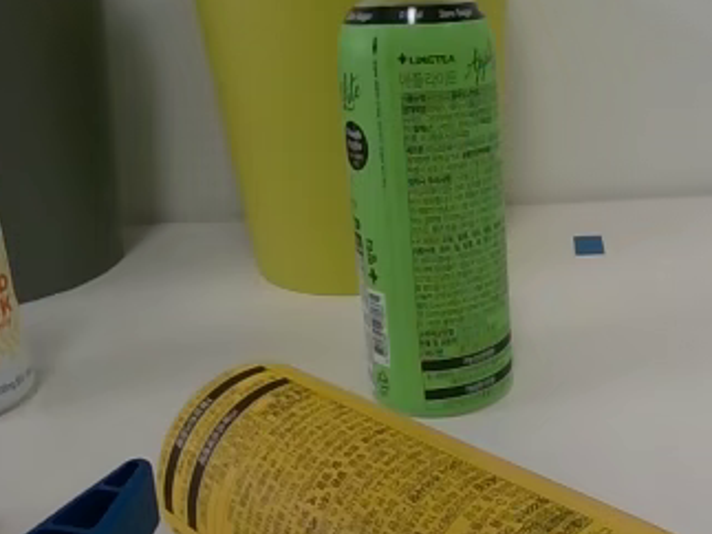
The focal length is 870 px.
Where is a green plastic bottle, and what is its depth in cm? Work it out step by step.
Position in the image: (426, 177)
Opposite edges: (346, 162), (498, 151)
Size in the image = sqrt((498 - 346)**2 + (162 - 151)**2) = 152 px
Real size ~ 6.0 cm
Depth = focal length * real size / size in the image = 870 * 6.0 / 152 = 34.3 cm
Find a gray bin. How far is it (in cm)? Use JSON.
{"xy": [27, 93], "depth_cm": 50.2}
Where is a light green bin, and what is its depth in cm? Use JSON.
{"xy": [281, 69], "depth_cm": 46.4}
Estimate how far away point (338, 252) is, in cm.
49.7
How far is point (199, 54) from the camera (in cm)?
63.8
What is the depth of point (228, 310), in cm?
49.7
